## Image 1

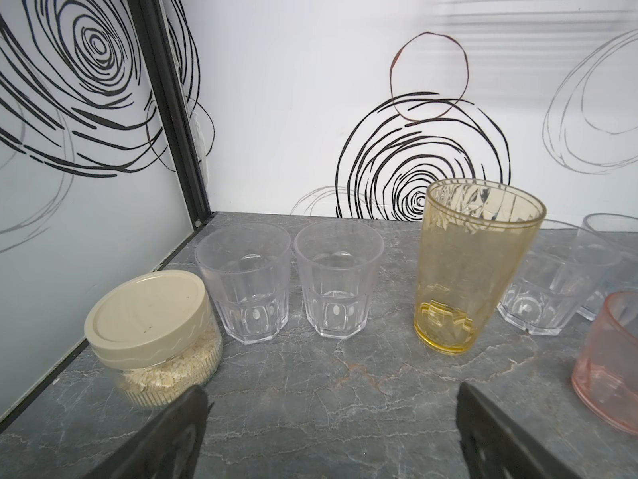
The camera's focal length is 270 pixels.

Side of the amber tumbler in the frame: right.
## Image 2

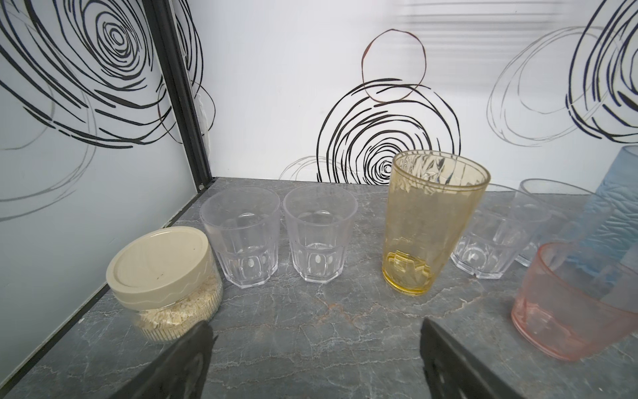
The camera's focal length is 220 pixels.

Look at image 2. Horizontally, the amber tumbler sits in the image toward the right.
